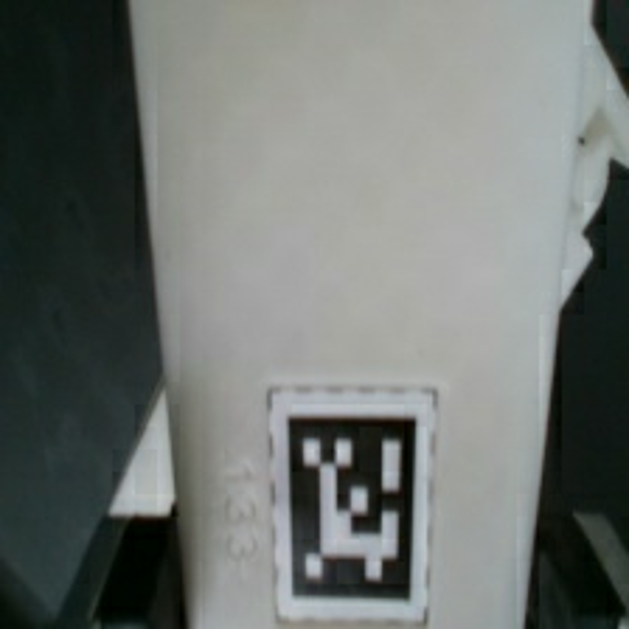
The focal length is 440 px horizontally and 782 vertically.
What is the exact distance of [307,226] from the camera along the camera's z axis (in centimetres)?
6.3

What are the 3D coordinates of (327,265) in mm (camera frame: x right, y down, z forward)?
(1, -4, 64)

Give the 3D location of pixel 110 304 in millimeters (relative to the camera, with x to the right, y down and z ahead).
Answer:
(-115, -2, 246)

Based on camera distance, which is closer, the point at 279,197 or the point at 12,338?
the point at 279,197

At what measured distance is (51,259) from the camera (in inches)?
9.50

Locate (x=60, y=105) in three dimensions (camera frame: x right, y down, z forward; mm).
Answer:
(-130, -58, 223)

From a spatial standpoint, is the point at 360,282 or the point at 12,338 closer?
the point at 360,282

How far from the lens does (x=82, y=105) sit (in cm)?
22.3

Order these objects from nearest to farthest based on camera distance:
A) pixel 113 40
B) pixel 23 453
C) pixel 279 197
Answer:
1. pixel 279 197
2. pixel 113 40
3. pixel 23 453

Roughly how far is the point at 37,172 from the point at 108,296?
0.160ft

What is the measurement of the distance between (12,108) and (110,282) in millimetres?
67

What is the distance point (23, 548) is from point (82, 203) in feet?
0.470

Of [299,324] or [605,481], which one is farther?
[605,481]

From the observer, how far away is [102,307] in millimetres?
246

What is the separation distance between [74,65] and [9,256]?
2.90 inches

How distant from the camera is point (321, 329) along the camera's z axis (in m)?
0.066

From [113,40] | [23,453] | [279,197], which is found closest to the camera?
[279,197]

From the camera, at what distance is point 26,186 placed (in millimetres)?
233

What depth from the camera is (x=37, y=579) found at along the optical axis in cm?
28.9

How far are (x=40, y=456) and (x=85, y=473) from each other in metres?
0.027

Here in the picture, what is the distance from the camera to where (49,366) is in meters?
0.256

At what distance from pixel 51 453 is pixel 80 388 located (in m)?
0.034

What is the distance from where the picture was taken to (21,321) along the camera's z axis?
250mm
